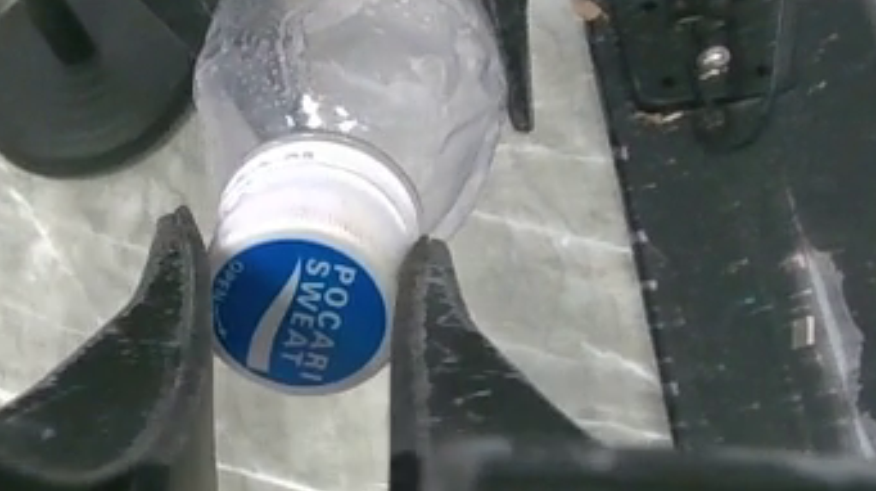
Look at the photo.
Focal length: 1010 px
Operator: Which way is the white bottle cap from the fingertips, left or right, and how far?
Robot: 0.1 cm to the left
